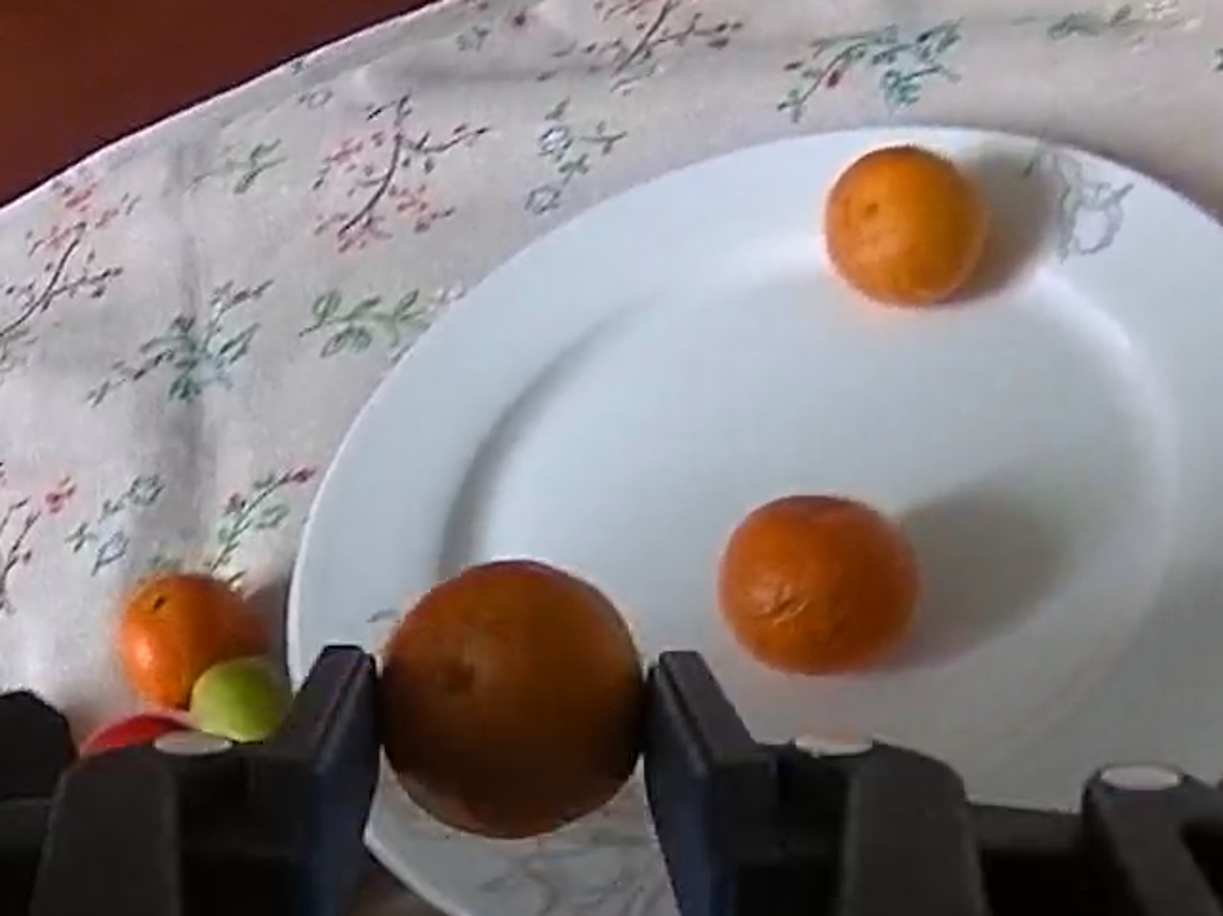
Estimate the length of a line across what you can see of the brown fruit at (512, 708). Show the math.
Actual size ≈ 2.7 cm
Endpoints: (512, 562), (512, 836)
Size in the image = 836 - 562 = 274 px
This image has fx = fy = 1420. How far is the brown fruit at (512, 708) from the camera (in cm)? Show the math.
Distance = focal length · actual size / size in the image = 1420 · 2.7 / 274 = 14.0 cm
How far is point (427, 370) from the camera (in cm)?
32.8
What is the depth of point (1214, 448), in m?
0.235
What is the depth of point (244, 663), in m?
0.278
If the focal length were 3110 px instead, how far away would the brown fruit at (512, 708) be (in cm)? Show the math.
Distance = focal length · actual size / size in the image = 3110 · 2.7 / 274 = 30.6 cm
